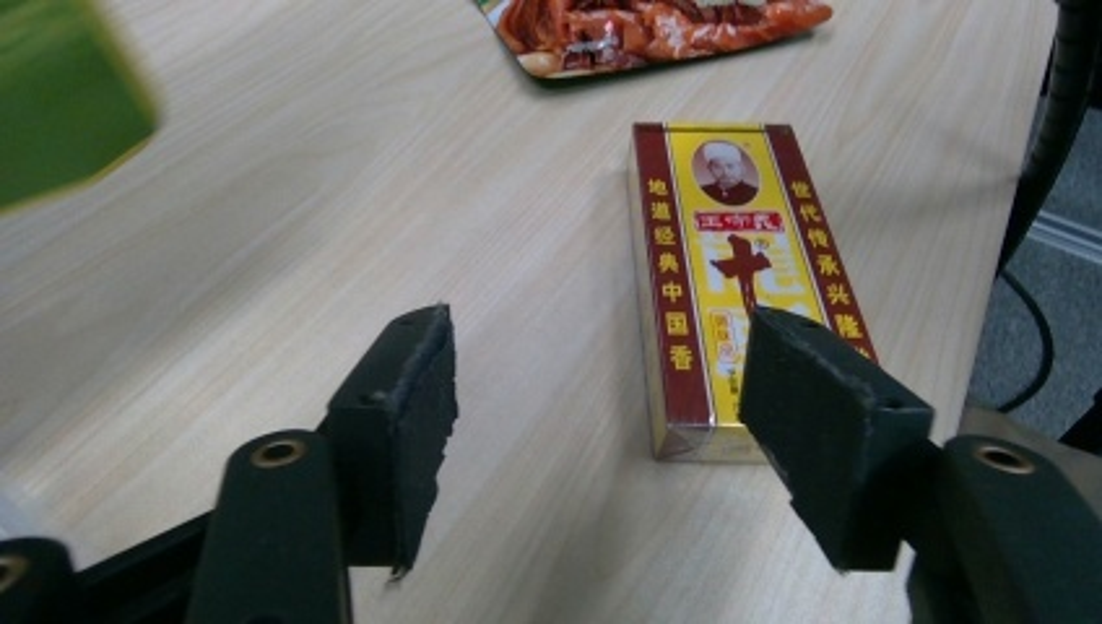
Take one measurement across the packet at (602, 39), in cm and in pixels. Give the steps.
Physical size ≈ 14.2 cm
Endpoints: (502, 39), (786, 39)
Size in the image = 786 − 502 = 284 px
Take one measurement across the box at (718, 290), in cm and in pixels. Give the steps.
Physical size ≈ 6.0 cm
Endpoints: (641, 298), (845, 279)
Size in the image = √((845 − 641)² + (298 − 279)²) = 205 px
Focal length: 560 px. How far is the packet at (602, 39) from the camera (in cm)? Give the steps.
Distance from the camera = focal length × physical size ÷ size in the image = 560 × 14.2 ÷ 284 = 28.0 cm
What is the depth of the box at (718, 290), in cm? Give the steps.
Distance from the camera = focal length × physical size ÷ size in the image = 560 × 6.0 ÷ 205 = 16.4 cm
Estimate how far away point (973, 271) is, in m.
0.197
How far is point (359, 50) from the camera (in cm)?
27.1
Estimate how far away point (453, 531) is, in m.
0.145
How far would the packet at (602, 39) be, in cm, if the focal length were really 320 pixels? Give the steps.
Distance from the camera = focal length × physical size ÷ size in the image = 320 × 14.2 ÷ 284 = 16.0 cm
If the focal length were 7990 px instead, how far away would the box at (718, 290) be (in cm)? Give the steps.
Distance from the camera = focal length × physical size ÷ size in the image = 7990 × 6.0 ÷ 205 = 233.9 cm
